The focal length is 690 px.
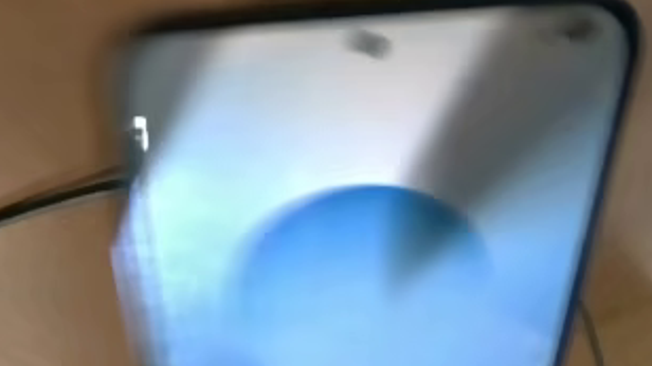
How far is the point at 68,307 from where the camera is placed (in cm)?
28.4

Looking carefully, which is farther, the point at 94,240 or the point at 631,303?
the point at 631,303

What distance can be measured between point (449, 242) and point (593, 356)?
0.913 meters

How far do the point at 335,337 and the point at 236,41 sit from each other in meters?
0.056

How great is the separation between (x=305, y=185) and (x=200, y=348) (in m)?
0.034

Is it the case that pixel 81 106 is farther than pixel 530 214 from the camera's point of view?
Yes

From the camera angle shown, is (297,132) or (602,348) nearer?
(297,132)

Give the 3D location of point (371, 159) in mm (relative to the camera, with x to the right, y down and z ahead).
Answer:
(6, -3, 108)

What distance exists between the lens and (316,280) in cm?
11.6

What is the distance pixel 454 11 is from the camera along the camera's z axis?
0.340 ft

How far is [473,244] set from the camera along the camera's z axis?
120mm

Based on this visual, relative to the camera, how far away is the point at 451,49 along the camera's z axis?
10.4 cm

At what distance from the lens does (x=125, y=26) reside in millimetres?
171

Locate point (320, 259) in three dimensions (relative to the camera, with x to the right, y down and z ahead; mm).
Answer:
(-1, 12, 114)

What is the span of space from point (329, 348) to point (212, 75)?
0.055 meters

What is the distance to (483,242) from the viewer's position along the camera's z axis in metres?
0.120

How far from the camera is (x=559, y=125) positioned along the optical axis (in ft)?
0.366

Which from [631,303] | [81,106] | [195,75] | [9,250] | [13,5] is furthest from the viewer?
[631,303]

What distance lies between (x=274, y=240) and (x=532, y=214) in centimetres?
4.2

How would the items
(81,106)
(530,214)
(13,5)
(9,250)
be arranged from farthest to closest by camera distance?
(9,250), (81,106), (13,5), (530,214)

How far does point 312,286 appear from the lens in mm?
116

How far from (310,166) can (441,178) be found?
0.021 metres

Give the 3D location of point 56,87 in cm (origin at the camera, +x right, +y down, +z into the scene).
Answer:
(-7.3, -2.6, 17.7)
